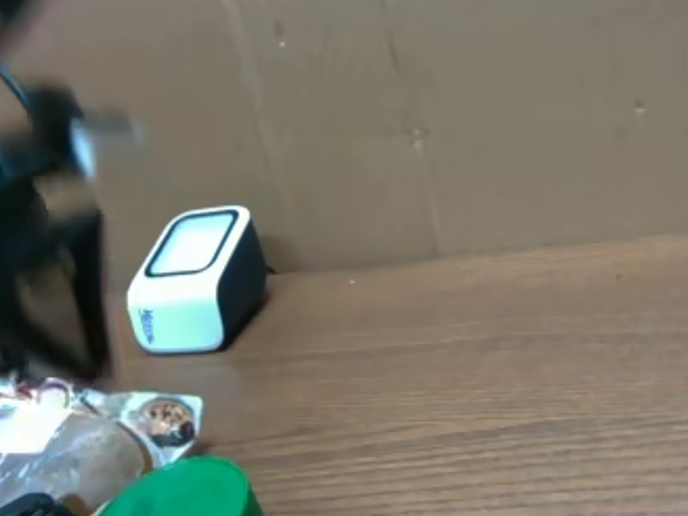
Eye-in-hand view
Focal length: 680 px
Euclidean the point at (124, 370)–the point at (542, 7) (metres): 0.46
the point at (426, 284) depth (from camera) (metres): 0.61
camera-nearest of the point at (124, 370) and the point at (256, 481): point at (256, 481)
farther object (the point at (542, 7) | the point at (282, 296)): point at (282, 296)
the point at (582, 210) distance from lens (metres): 0.59
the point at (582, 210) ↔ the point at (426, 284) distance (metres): 0.15
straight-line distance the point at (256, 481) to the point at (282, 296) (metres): 0.27
